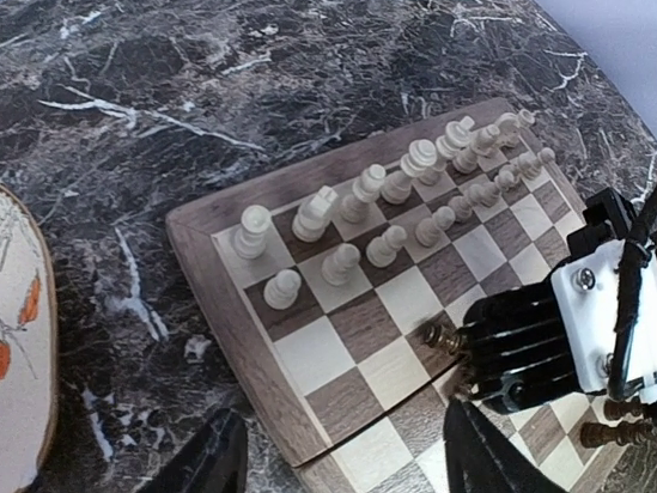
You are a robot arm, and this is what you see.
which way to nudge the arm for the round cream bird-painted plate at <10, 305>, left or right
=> Left.
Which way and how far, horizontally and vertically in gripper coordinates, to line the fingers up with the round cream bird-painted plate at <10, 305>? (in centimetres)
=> Left by 17.7cm and down by 2.8cm.
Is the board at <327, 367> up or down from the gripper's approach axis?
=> Down.
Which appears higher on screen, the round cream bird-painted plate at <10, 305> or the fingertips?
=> The round cream bird-painted plate at <10, 305>.
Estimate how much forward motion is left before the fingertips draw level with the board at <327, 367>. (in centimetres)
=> 7.9cm.
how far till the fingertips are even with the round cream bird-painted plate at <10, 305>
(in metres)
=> 0.068m.
